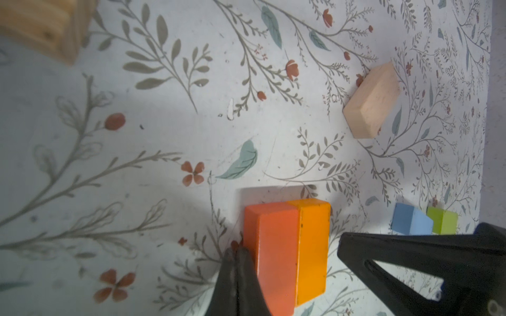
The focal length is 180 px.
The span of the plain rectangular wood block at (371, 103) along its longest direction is sixty-three millimetres.
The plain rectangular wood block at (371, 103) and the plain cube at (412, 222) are one hundred thirty-three millimetres apart.
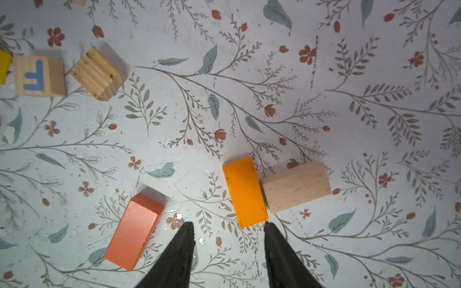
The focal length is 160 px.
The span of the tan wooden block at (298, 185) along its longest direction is sixty millimetres.
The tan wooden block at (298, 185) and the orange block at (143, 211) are one hundred forty-four millimetres apart.
